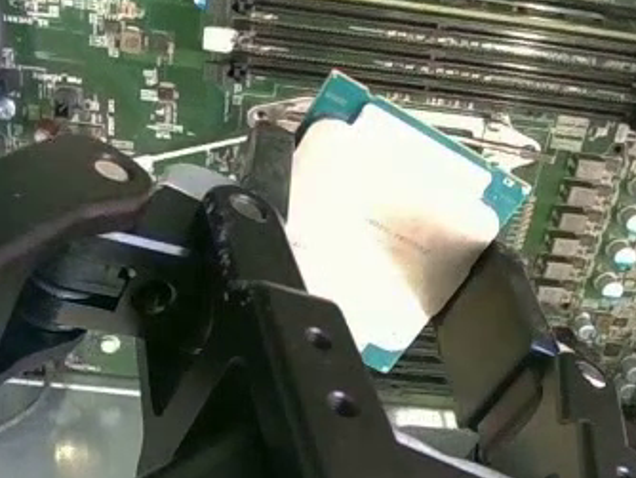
The cpu at (393,225) lies at roughly 14.6 centimeters from the camera.
Between the point at (246,79) and the point at (261,239), the nearer to the camera turns out to be the point at (261,239).
From the lens, the point at (88,467) is about 27.3 centimeters away.
Comparing the point at (494,149) and the point at (246,454), the more distant object is the point at (494,149).
